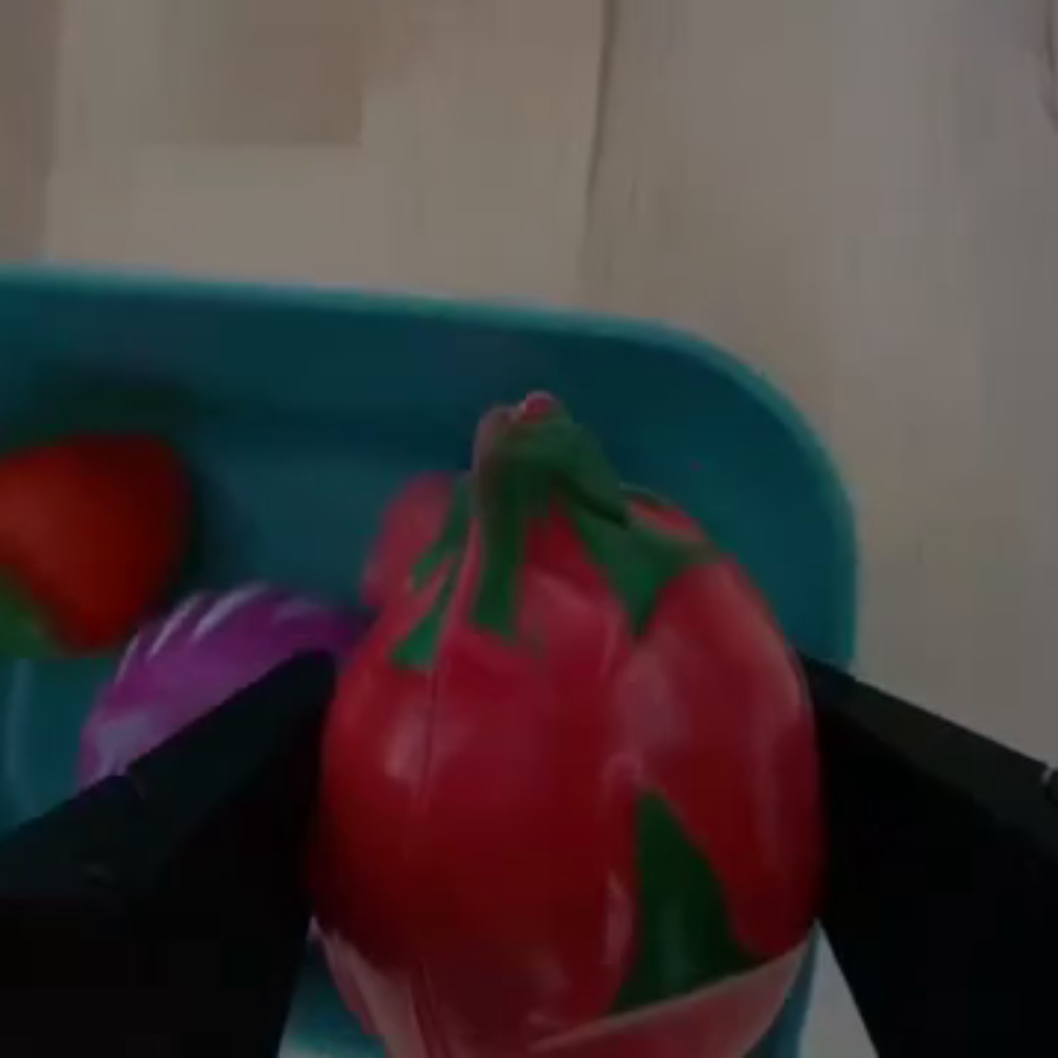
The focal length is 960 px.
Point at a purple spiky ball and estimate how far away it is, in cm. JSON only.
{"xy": [207, 662], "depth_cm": 13.6}
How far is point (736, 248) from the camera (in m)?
0.17
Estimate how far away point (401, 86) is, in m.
0.18
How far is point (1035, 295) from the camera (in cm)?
15.8
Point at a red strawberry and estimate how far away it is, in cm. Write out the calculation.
Position in the image: (60, 542)
Edge pixels: (64, 436), (64, 650)
Span in the image = 650 − 436 = 214 px
True span ≈ 3.5 cm
Depth = focal length × true span ÷ span in the image = 960 × 3.5 ÷ 214 = 15.7 cm
